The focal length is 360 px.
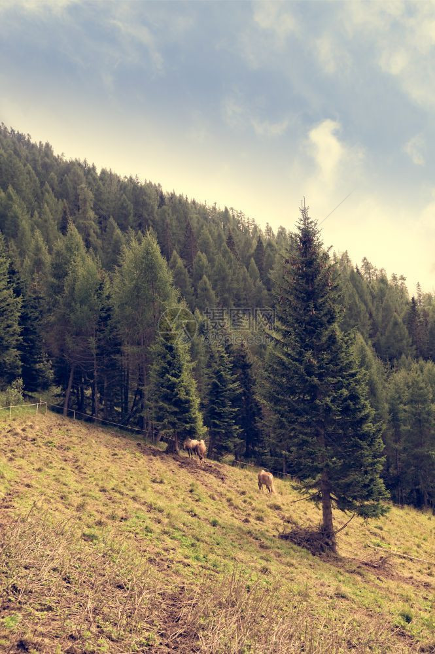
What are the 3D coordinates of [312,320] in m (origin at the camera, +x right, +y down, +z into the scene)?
(4.98, -0.36, 19.00)

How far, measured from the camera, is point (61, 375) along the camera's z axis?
40344 millimetres

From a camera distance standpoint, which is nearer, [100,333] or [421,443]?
[100,333]

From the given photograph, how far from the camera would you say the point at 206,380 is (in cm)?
4616

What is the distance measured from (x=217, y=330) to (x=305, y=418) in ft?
125

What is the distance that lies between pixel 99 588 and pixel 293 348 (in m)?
13.8

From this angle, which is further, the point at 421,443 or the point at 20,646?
the point at 421,443

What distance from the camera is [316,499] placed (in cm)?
1820

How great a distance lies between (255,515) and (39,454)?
12.0 meters

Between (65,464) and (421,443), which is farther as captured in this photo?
(421,443)

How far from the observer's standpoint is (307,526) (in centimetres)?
1966

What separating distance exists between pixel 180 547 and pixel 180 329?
21.0 m

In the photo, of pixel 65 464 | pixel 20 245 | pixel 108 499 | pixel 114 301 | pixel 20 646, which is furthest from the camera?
pixel 20 245

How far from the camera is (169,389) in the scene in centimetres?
2925

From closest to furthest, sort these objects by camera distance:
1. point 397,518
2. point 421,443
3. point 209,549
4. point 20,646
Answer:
point 20,646 → point 209,549 → point 397,518 → point 421,443

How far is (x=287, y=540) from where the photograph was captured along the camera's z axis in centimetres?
1694

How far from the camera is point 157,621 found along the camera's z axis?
24.7 feet

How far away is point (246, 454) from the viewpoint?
160 ft

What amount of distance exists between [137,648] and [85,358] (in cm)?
3398

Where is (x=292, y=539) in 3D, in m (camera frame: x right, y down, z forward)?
(3.56, 10.04, 17.11)

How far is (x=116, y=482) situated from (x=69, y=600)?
37.6ft

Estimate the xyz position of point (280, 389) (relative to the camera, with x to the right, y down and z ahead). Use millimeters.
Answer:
(3336, 3284, 19016)

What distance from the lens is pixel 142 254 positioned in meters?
35.3
